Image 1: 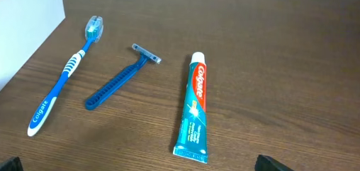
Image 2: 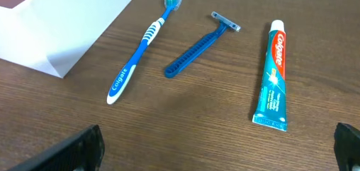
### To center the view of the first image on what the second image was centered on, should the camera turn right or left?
left

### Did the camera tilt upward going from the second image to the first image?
yes

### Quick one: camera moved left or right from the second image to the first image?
right

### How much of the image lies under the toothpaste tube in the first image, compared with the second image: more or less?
less

